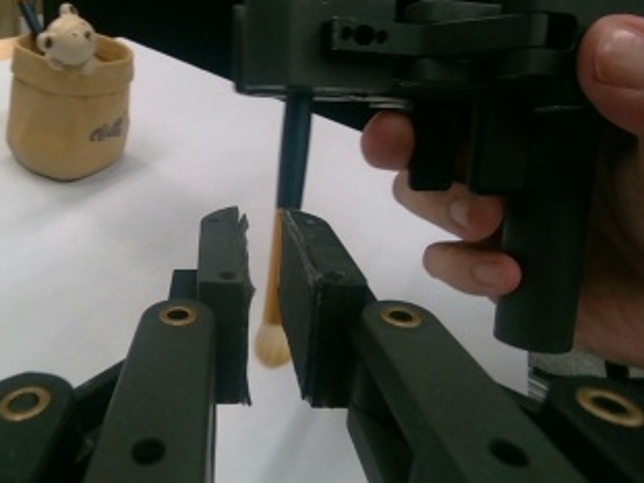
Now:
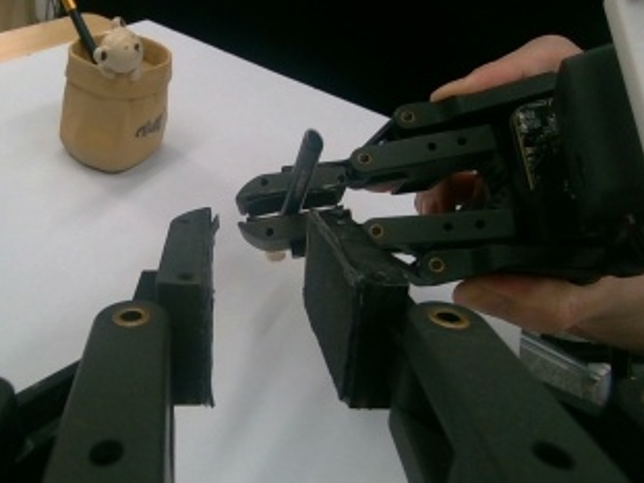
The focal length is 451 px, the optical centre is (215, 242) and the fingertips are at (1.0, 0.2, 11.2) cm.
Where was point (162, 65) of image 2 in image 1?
[121, 62]
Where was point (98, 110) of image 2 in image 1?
[46, 109]
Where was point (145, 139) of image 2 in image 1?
[103, 145]
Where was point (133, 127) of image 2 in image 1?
[87, 129]
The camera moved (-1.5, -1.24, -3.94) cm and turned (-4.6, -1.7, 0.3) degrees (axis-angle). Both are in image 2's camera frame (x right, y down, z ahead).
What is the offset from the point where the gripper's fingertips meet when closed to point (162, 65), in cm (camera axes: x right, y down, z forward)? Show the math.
In image 1: (121, 62)
Lens distortion: small
Corrected for the turn = (121, 62) rotated by (4.6, 1.7, -0.3) degrees = (131, 20)
Shift in y = 20 - 65 = -45 px
Pixels from centre = 20 - 242 = -222 px
Depth = (focal length × move down - pixels from centre × move ahead) / shift = (451 × (-1.24) - (-222) × (-3.94)) / (-45) = (-559.24 - 874.68) / (-45) = -1433.92 / (-45) = 31.9 cm
Right of the camera = (x - centre x) × depth / focal length = (162 - 215) × 31.9 / 451 = -3.7 cm
Down from the camera = (y - centre y) × depth / focal length = (65 - 242) × 31.9 / 451 = -12.5 cm
Offset = (right, down, depth) - fingertips = (-3.7, -12.5, 31.9) - (1.0, 0.2, 11.2) = (-4.7, -12.7, 20.7) cm
Between the fingers? no
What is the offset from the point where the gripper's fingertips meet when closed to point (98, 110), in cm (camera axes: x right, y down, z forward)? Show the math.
In image 1: (46, 109)
Lens distortion: small
Corrected for the turn = (46, 109) rotated by (4.6, 1.7, -0.3) degrees = (56, 71)
Shift in x = 56 - 98 = -42 px
Pixels from centre = 56 - 215 = -159 px
Depth = (focal length × move right - pixels from centre × move ahead) / shift = (451 × (-1.5) - (-159) × (-3.94)) / (-42) = (-676.5 - 626.46) / (-42) = -1302.96 / (-42) = 31.0 cm
Right of the camera = (x - centre x) × depth / focal length = (98 - 215) × 31.0 / 451 = -8.0 cm
Down from the camera = (y - centre y) × depth / focal length = (110 - 242) × 31.0 / 451 = -9.1 cm
Offset = (right, down, depth) - fingertips = (-8.0, -9.1, 31.0) - (1.0, 0.2, 11.2) = (-9.0, -9.3, 19.8) cm
Between the fingers? no
